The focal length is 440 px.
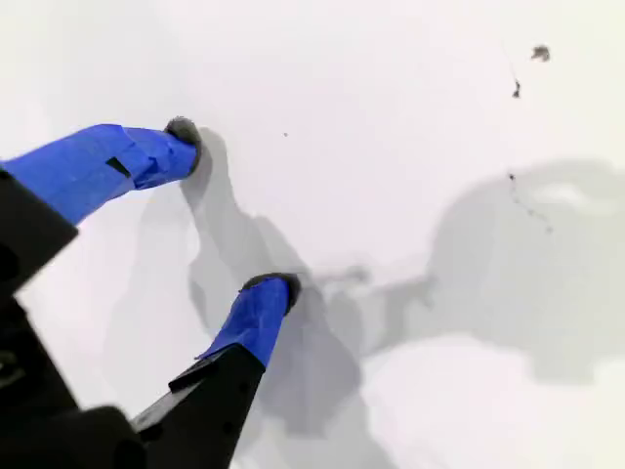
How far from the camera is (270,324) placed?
124 mm

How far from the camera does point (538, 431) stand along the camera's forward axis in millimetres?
125

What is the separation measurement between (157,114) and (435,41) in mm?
89

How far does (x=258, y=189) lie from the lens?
137mm

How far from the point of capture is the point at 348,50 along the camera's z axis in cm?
12.0

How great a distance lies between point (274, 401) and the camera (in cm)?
15.8

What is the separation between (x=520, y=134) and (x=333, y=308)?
2.84 inches

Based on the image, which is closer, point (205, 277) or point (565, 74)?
point (565, 74)

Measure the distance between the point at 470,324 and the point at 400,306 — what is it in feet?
0.065

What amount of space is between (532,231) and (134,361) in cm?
15.2

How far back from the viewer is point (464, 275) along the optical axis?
4.78 inches

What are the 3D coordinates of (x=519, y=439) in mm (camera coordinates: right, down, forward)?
(59, 59, 128)

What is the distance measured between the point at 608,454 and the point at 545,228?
0.066 m

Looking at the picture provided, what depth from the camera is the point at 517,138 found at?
0.362ft

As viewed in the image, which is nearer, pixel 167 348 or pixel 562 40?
pixel 562 40

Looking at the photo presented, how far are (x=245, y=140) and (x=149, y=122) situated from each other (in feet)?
0.121

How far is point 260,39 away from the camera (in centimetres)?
12.5

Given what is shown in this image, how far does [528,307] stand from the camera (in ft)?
0.386

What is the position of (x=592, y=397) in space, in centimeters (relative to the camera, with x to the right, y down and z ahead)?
(7.3, 4.3, 11.8)

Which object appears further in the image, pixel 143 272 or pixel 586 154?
pixel 143 272

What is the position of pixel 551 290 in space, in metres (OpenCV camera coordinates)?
(0.061, 0.015, 0.114)
